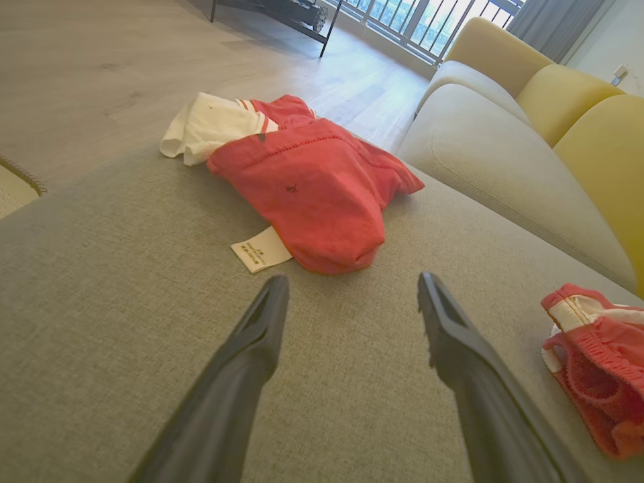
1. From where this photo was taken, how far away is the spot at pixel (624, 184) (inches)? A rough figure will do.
34 inches
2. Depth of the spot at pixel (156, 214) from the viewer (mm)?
227 millimeters
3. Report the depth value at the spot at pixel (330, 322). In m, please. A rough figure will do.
0.20 meters
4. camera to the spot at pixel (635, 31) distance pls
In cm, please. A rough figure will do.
183 centimeters
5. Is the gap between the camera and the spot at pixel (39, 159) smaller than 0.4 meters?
no
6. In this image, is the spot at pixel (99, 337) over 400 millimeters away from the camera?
no
